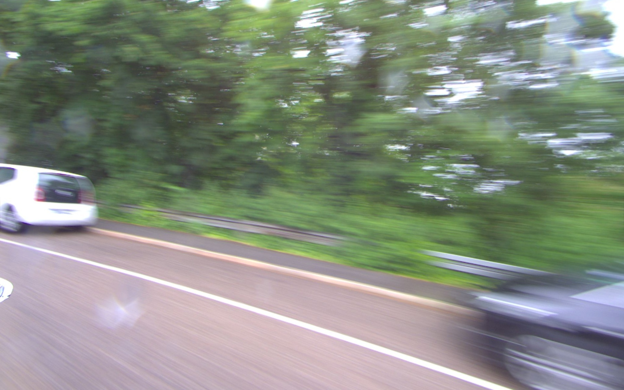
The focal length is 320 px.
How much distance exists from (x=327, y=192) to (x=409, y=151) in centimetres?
345

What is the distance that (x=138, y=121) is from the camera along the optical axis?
39.5ft

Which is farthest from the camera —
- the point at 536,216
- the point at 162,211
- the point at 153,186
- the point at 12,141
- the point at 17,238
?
the point at 12,141

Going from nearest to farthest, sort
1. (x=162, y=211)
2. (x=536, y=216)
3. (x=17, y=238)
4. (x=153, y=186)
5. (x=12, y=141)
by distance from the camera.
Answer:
(x=17, y=238) < (x=536, y=216) < (x=162, y=211) < (x=153, y=186) < (x=12, y=141)

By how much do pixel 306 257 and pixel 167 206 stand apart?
17.7ft

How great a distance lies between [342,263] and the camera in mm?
7231

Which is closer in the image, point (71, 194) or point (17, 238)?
point (17, 238)

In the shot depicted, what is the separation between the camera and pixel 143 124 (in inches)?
468

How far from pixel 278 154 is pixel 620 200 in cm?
1118

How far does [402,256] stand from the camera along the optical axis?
6.81 meters

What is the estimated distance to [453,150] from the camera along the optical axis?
7.46 metres

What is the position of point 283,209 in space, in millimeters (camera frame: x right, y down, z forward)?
(-845, 157, 8988)

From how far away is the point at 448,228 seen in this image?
7.10 meters

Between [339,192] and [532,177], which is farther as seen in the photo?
[339,192]

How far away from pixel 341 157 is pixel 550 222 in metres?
6.06

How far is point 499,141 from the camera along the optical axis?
6853 mm

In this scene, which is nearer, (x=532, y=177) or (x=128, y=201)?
(x=532, y=177)

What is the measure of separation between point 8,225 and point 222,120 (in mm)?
6630

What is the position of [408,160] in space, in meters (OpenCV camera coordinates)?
(2.31, -1.02, 7.82)

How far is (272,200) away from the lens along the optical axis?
9.19m

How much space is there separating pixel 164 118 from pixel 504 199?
13.1 meters

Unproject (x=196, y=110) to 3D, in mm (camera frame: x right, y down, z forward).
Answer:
(-4316, -3313, 11816)

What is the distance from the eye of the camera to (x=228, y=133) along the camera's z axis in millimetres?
12141
